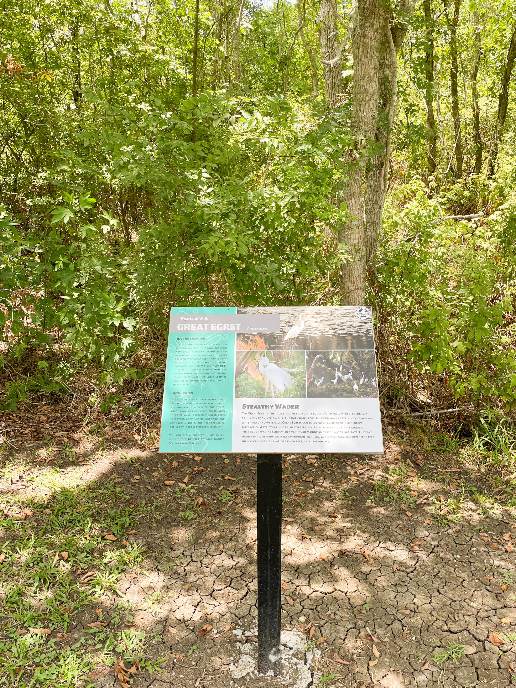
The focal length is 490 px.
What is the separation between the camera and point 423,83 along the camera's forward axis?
4231mm

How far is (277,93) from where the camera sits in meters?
3.56

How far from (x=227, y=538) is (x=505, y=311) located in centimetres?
289

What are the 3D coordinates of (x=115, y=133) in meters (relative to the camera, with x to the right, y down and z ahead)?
(-0.86, -1.28, 3.05)

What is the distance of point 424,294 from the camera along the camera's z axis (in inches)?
152

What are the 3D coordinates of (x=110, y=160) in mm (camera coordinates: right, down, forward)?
(-1148, -1422, 3903)

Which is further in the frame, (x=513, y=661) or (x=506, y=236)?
(x=506, y=236)

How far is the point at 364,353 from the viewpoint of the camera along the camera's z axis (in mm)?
2099

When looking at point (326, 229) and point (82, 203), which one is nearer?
point (82, 203)

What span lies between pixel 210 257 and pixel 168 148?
710 mm

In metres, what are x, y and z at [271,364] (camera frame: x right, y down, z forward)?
(0.06, 0.09, 2.07)

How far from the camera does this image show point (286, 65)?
11.5m

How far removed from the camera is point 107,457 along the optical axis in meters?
4.09

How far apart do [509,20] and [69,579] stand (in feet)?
34.4

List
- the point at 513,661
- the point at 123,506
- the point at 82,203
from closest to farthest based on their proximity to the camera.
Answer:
the point at 513,661 → the point at 82,203 → the point at 123,506

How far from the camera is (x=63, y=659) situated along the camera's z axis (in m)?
2.33

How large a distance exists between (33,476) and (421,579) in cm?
286

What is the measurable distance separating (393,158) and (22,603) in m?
9.65

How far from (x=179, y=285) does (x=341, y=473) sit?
1962 millimetres

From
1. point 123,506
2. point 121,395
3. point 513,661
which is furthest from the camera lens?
point 121,395

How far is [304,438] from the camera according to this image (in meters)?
1.95

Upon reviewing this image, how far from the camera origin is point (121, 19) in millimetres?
5335
